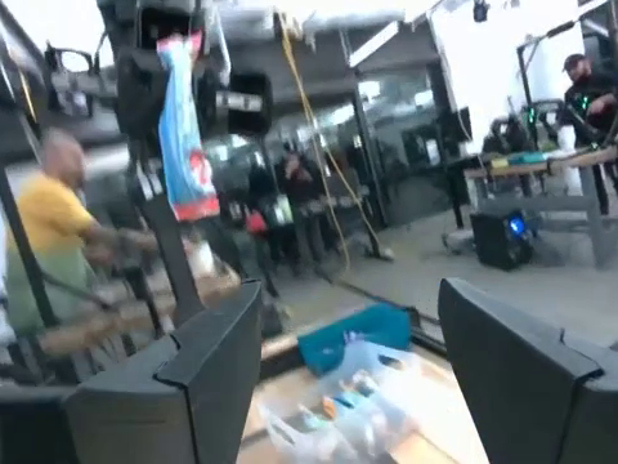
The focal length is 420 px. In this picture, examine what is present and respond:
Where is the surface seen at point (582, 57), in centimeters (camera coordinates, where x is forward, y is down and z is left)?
(323.5, -139.1, -218.4)

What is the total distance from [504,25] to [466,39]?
417 millimetres

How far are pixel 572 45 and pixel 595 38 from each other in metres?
0.189

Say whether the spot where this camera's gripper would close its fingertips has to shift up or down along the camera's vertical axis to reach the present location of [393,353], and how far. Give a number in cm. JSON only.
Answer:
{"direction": "down", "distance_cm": 15.7}

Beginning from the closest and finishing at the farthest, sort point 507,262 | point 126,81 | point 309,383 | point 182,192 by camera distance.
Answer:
point 182,192
point 126,81
point 309,383
point 507,262

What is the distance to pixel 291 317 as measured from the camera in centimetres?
364.0

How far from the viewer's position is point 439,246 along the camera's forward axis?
15.462 ft

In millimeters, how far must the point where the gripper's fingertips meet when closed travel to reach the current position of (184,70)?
247

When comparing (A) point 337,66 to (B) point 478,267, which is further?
(A) point 337,66

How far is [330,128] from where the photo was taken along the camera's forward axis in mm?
4798

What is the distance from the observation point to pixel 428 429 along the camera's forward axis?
52.8 cm

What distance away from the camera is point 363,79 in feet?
15.900

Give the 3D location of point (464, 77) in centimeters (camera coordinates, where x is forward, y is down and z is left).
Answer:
(453.3, -169.4, -171.0)

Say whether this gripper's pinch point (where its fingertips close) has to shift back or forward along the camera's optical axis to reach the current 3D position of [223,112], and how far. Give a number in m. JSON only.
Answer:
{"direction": "forward", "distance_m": 0.280}

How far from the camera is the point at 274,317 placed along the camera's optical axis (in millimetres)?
2326

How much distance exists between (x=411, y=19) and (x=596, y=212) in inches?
120.94

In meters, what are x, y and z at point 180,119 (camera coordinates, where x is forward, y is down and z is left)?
(0.286, -0.077, 0.087)

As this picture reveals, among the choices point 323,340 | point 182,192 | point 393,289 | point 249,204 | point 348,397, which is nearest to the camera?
point 182,192

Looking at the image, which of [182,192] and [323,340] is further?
[323,340]

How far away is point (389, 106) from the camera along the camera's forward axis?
489.4cm

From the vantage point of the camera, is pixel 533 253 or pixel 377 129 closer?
pixel 533 253

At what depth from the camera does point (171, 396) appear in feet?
0.182

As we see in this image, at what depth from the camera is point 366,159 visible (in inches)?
194.53

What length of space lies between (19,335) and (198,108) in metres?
1.790

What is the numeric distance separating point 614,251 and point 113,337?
3.552m

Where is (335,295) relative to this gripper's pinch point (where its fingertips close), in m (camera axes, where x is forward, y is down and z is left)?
(3.849, 0.582, -0.238)

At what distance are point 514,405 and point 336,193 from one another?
480.7 centimetres
